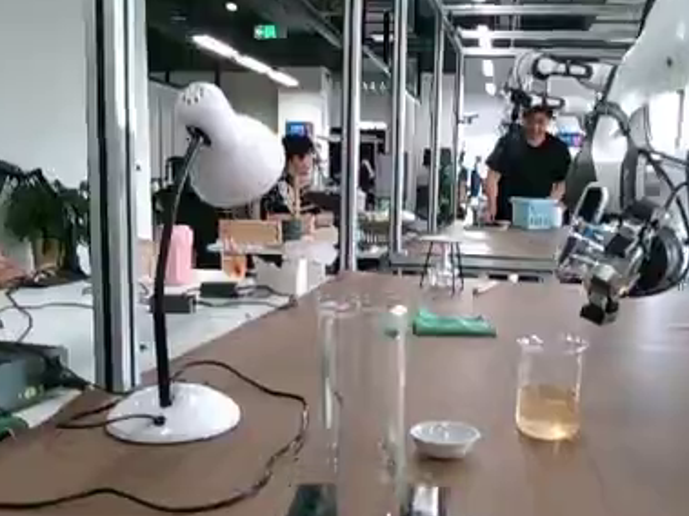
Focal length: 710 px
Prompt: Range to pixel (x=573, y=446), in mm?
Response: 701

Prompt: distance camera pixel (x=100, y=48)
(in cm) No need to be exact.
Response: 84

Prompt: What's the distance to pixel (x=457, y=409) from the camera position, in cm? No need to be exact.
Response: 82

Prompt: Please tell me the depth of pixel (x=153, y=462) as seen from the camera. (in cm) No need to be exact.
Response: 67

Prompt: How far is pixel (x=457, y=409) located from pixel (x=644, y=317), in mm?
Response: 778

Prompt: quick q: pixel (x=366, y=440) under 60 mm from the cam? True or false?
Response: false

